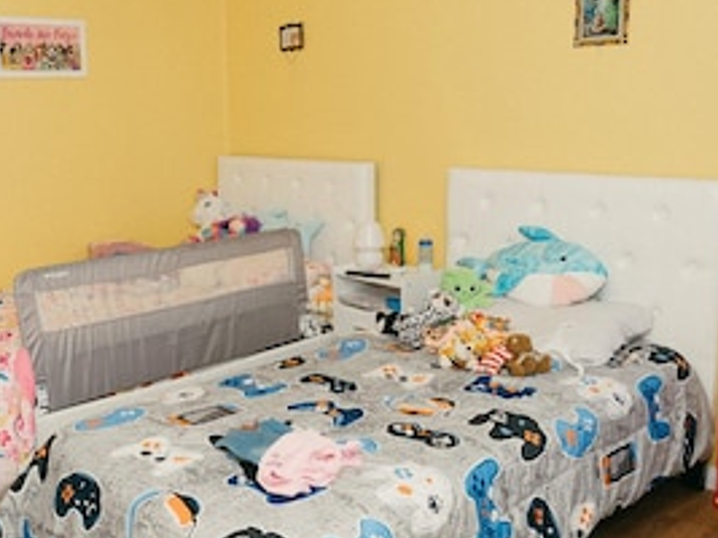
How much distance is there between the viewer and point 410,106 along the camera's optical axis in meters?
3.96

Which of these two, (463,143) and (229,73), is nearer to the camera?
(463,143)

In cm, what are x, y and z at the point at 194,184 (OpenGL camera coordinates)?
(-100, 51, -474)

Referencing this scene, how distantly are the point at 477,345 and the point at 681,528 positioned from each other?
965 mm

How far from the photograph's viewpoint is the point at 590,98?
3393mm

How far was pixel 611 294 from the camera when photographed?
132 inches

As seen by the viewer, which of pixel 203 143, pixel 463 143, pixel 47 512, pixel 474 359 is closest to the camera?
pixel 47 512

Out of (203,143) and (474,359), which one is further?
(203,143)

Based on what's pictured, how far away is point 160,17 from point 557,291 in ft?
8.75

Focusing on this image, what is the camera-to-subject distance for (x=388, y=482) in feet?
6.62

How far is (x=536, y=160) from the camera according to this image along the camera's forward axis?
3.59 metres

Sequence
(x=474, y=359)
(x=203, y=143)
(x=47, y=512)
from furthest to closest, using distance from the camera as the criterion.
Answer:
(x=203, y=143) → (x=474, y=359) → (x=47, y=512)

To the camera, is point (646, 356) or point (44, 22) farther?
point (44, 22)

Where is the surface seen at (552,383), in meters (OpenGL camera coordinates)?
(0.62, -0.37, -2.75)

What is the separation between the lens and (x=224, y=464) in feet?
6.84

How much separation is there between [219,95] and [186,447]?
3057 millimetres

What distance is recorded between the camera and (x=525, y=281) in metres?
3.31

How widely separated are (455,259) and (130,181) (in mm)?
1881

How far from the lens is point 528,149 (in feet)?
11.8

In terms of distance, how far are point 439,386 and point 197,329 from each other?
958 mm

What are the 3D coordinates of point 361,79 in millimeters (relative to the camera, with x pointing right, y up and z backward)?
(-3, 966, -4119)

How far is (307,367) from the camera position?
2.96 m

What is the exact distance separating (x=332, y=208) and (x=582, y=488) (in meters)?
2.10
